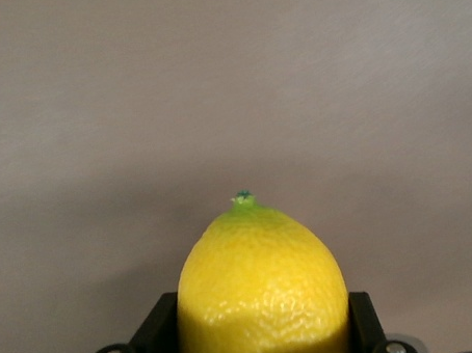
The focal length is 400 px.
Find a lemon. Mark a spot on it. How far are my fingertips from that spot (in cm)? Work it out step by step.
Where the fingertips would meet: at (266, 306), depth ≈ 16.4 cm
Lemon: at (263, 301), depth ≈ 11.7 cm
Forward = object depth - fingertip depth = 11.7 - 16.4 = -4.7 cm
Right of the fingertips ≈ 0.2 cm
Down from the fingertips ≈ -1.8 cm
Total distance = √(forward² + right² + down²) = √((-4.7)² + 0.2² + (-1.8)²) = 5.0 cm
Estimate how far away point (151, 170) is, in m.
0.225
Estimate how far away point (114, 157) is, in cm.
22.4
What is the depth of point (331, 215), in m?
0.232
